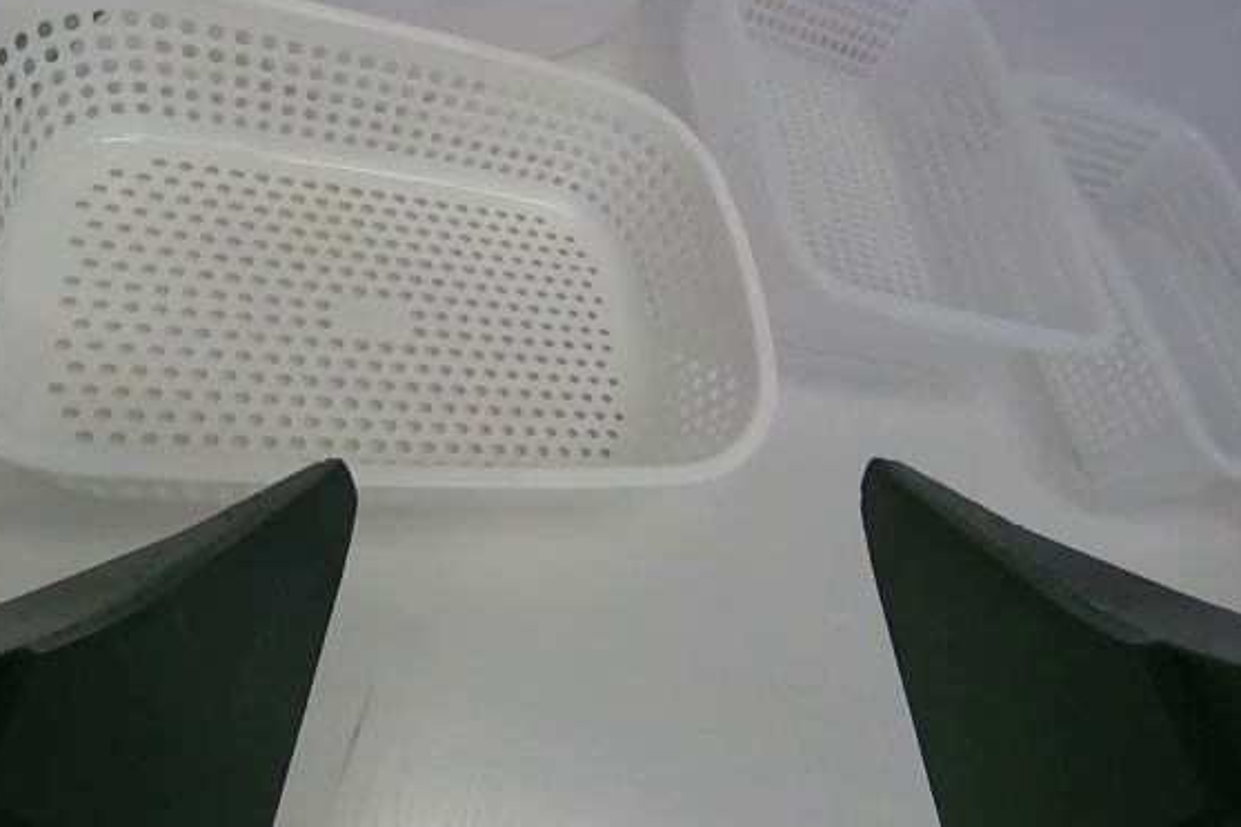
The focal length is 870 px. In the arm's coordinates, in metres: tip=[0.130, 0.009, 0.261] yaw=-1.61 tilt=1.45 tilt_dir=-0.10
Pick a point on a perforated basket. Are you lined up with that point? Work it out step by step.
Perforated basket: pixel (232, 232)
Spot straight below the gripper: (331, 736)
Gap right in the picture ≈ -0.087 m
Gap up in the picture ≈ 0.233 m
Picture right, in the arm's axes = (cos(yaw), sin(yaw)) = (cos(-1.61), sin(-1.61)) = (-0.039, -0.999)
Picture up, in the arm's axes = (-sin(yaw), cos(yaw)) = (0.999, -0.039)
Move = gap right × picture right + gap up × picture up = -0.087 × (-0.039, -0.999) + 0.233 × (0.999, -0.039) = (0.236, 0.078) m
Target = tip + move = (0.130, 0.009) + (0.236, 0.078) = (0.366, 0.087) m
Distance to move = √(0.236² + 0.078²) = 0.249 m
Lined up (within 0.02 m)? 0.249 ≥ 0.02, so no
